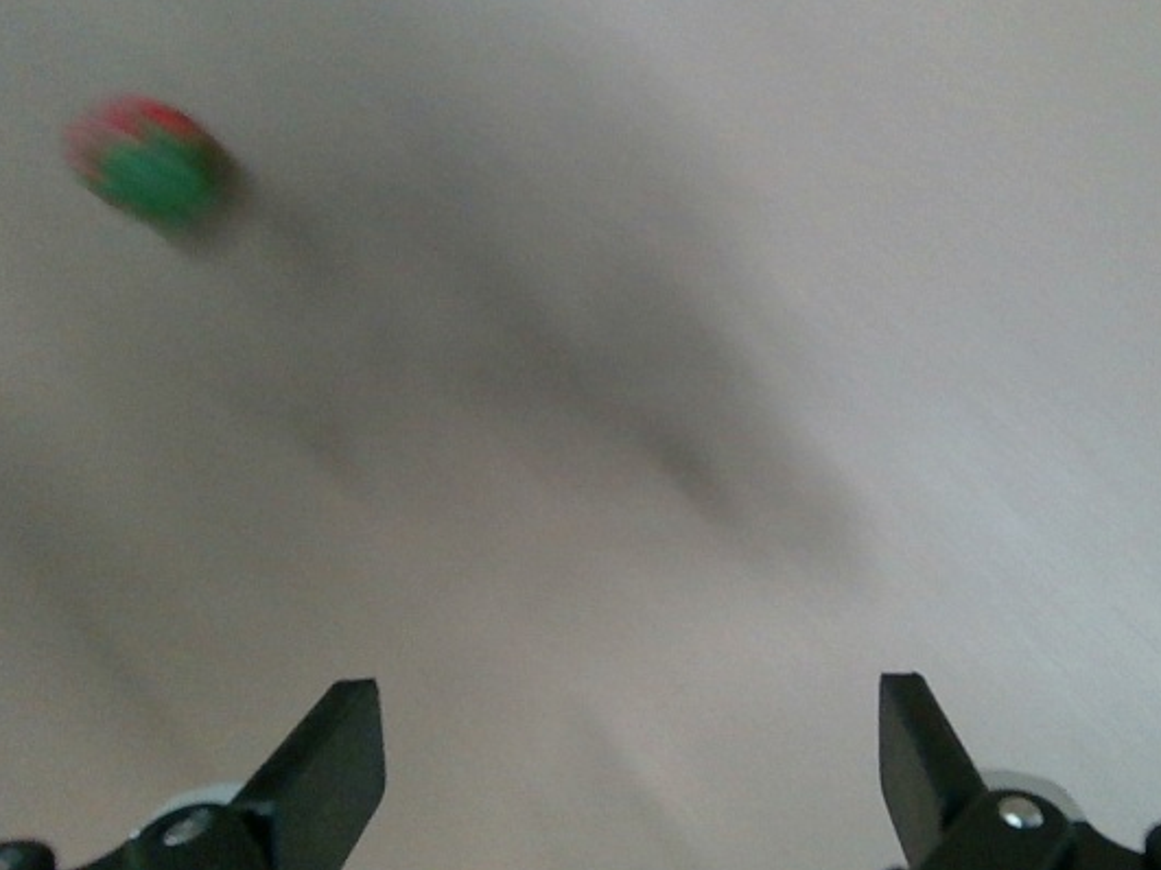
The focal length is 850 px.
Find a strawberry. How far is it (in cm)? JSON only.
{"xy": [147, 160], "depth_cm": 22.4}
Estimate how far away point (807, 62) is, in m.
0.209
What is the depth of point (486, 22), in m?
0.215
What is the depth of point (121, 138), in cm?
22.4
